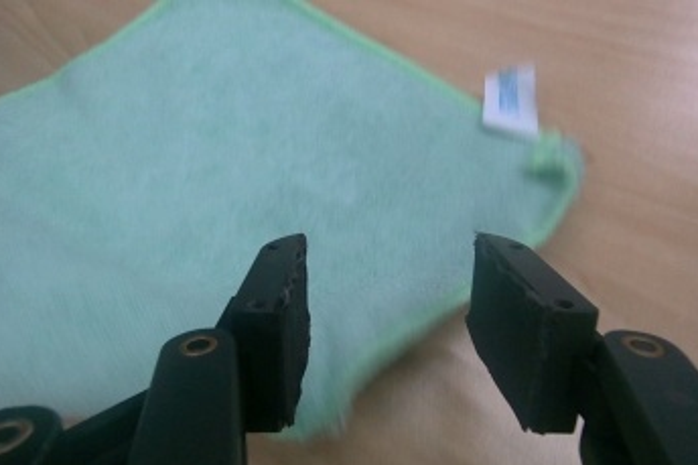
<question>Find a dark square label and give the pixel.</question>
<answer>Not in the image.</answer>
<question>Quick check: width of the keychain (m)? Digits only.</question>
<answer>Not in view.</answer>
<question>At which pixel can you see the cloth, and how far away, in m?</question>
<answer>228,183, 0.195 m</answer>
